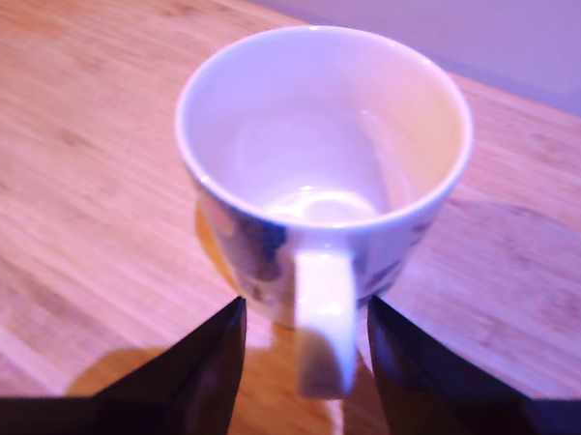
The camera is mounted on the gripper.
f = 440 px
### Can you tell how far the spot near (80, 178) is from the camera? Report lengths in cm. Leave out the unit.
22.5

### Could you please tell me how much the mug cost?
Sorry, I can't tell from the photo.

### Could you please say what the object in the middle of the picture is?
It's a mug, please note.

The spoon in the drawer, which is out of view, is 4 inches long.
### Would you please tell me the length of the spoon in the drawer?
The spoon in the drawer is 4 inches long.

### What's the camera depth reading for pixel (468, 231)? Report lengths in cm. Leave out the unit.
20.8

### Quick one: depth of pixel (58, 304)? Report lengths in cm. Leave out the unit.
18.4

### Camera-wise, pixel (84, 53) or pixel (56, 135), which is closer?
pixel (56, 135)

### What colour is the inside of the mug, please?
The inside of the mug is white.

